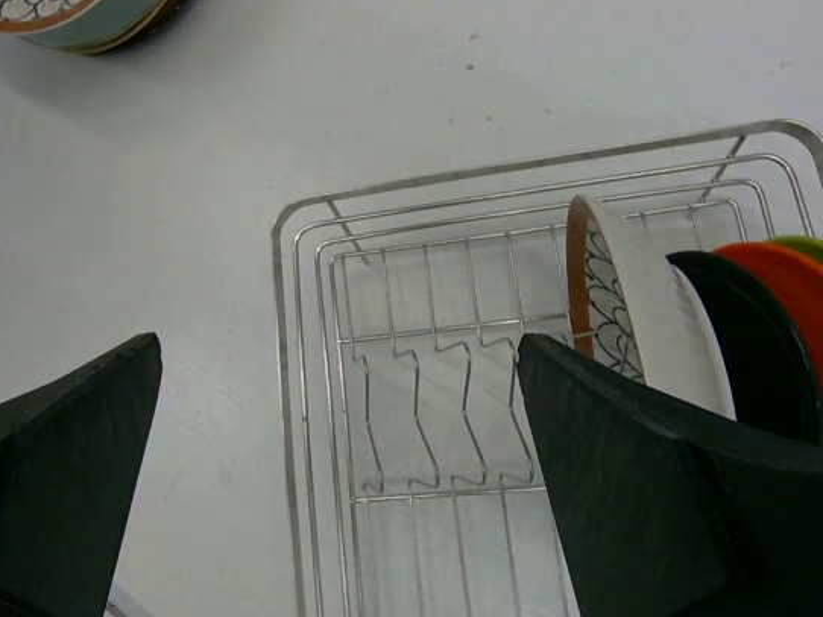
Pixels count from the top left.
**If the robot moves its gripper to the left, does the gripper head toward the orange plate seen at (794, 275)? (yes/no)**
no

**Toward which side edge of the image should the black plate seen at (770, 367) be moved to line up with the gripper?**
left

